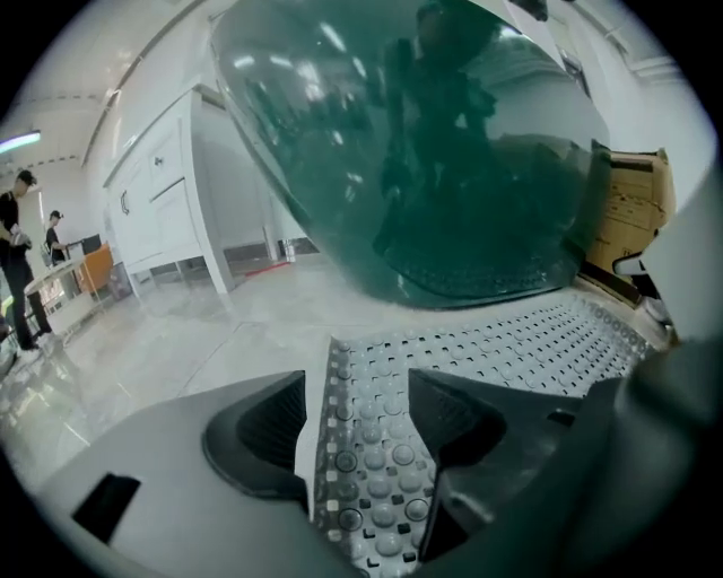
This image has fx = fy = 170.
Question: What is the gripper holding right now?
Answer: Nothing, the jaws are open

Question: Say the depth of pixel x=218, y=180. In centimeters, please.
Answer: 58.4 centimetres.

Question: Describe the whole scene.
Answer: A gripper with dark jaws is open over a grey mat covered in round bumps and small holes, with a large glossy green object just behind it. White cabinets stand on the left, and a cardboard box is on the right. Further back on the left, people in dark clothes and caps stand in the bright room.

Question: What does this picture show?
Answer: A wide-angle view past two open gripper jaws shows a big shiny green object next to a grey bumpy mat with holes, in a bright white room.

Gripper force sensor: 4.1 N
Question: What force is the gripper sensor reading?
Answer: 4.1 N

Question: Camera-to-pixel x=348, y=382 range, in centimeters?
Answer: 21.1 centimetres.

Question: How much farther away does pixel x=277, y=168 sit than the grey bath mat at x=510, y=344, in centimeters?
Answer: 4.4 centimetres.

